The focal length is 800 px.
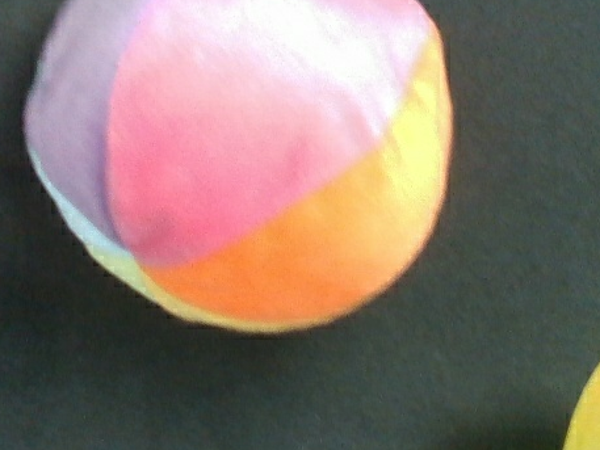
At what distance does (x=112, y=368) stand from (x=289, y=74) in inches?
5.66

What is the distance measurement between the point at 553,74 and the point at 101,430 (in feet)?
0.639

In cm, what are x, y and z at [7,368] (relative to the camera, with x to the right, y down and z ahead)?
(-10.0, 4.9, 27.4)

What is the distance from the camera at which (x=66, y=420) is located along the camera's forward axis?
0.897 feet

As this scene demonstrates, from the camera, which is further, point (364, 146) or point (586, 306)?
point (586, 306)

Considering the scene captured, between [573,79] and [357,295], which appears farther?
[573,79]

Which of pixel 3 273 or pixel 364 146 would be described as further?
pixel 3 273

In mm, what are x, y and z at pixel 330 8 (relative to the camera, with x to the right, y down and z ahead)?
(7, -49, 181)

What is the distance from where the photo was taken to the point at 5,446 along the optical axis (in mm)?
274

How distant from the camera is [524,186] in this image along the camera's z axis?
0.885 feet

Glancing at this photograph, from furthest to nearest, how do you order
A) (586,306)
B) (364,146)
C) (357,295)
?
(586,306)
(357,295)
(364,146)

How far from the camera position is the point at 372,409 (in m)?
0.271

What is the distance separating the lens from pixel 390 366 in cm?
27.0

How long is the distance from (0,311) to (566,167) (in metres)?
0.198

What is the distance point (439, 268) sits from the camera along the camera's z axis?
270 millimetres

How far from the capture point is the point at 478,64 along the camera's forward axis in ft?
0.887

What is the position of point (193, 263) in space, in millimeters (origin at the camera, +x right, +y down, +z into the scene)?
(-25, 9, 185)

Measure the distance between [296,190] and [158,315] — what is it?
0.375 ft

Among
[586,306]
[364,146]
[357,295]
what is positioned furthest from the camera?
[586,306]

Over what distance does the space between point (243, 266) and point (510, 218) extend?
4.72 inches

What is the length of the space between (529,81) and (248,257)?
0.136m

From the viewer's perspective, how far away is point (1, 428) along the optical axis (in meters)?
0.274

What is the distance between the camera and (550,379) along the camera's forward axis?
26.9 cm
